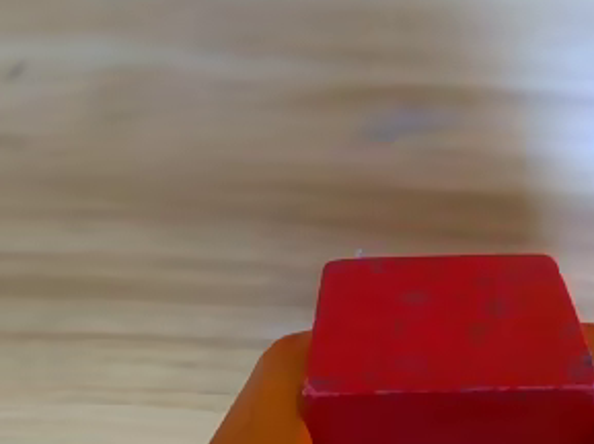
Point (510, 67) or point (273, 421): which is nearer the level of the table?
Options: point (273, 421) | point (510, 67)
point (510, 67)
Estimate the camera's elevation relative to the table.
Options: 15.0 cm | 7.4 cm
15.0 cm
